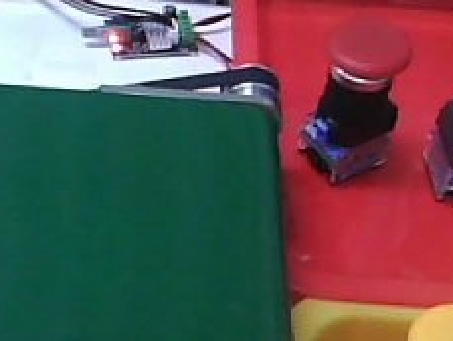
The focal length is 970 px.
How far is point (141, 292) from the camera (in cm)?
34.4
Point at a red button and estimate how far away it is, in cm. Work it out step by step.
Location: (368, 48)
Edges: (329, 49), (410, 49)
Size in the image = 410 - 329 = 81 px
Actual size ≈ 3.5 cm
Distance from the camera = focal length × actual size / size in the image = 970 × 3.5 / 81 = 41.9 cm
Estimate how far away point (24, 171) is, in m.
0.384
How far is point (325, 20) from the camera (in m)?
0.565
